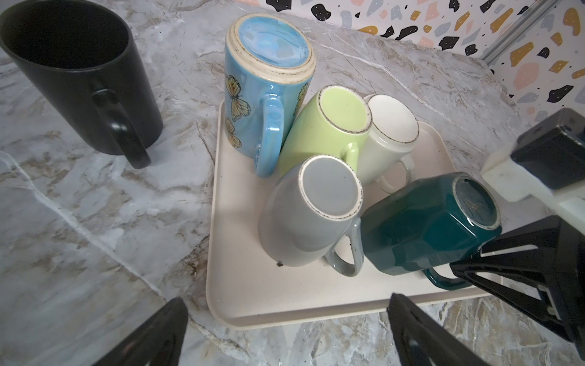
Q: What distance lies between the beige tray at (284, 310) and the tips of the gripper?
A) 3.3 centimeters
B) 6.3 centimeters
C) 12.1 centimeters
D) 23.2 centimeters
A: C
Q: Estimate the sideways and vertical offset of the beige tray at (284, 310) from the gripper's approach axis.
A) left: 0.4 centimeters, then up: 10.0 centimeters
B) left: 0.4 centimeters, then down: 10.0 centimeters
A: B
